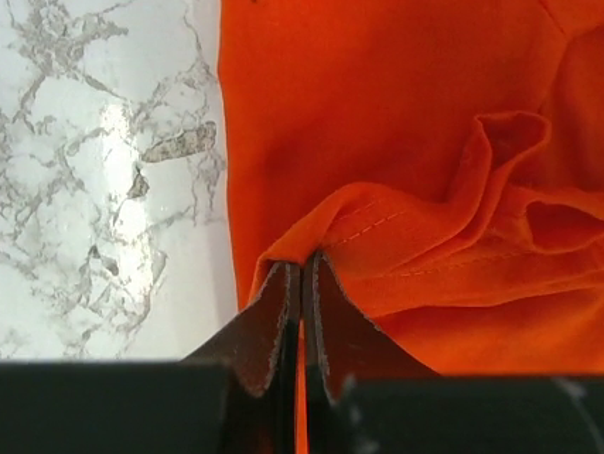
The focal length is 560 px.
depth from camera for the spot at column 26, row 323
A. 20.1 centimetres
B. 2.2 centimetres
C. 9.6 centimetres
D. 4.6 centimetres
A. 20.1 centimetres
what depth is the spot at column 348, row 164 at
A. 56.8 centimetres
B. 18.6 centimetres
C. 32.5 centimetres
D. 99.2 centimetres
B. 18.6 centimetres
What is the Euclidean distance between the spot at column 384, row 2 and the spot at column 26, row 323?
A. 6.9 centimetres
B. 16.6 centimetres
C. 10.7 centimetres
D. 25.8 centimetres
B. 16.6 centimetres
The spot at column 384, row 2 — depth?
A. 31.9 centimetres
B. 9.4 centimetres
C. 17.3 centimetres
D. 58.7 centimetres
C. 17.3 centimetres
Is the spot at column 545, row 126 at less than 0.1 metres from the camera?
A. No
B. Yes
A. No
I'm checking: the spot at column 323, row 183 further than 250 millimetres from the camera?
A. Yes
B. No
B. No
